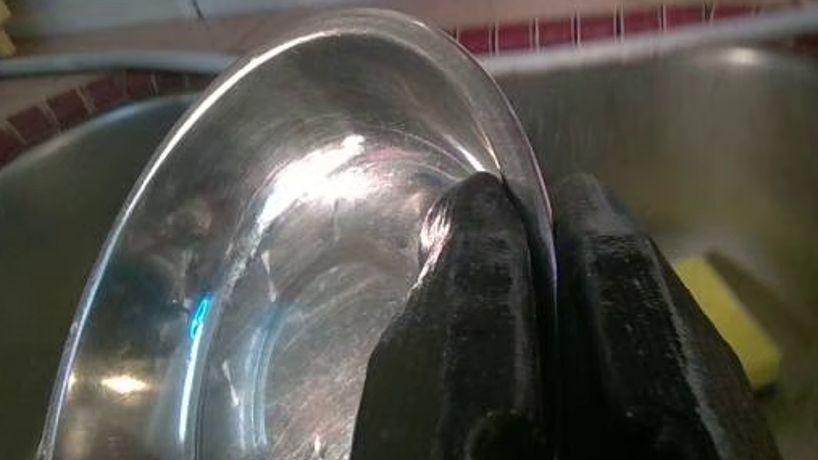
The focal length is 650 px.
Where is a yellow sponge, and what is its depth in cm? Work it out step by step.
Pixel: (739, 330)
Endpoints: (692, 257), (774, 381)
Span in pixels = sqrt((774 - 692)**2 + (381 - 257)**2) = 149 px
Real span ~ 6.8 cm
Depth = focal length * real span / span in pixels = 650 * 6.8 / 149 = 29.7 cm
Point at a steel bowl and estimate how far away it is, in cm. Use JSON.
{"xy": [260, 260], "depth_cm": 17.8}
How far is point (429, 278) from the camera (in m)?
0.070
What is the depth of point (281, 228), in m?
0.176
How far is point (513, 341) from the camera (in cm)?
6.0
